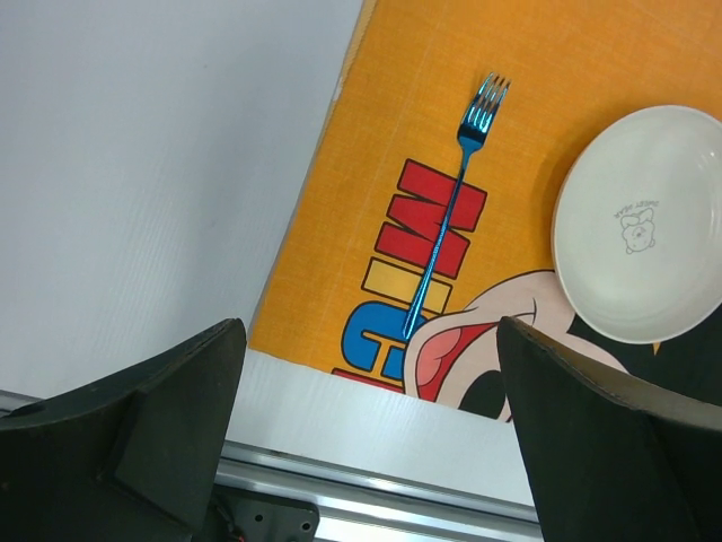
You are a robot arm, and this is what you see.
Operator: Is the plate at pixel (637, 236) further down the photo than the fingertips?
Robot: no
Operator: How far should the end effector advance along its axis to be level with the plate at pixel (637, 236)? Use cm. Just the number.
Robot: 19.4
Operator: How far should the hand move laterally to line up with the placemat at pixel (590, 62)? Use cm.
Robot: 17.9 to the right
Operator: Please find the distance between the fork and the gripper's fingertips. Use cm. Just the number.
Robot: 25.1
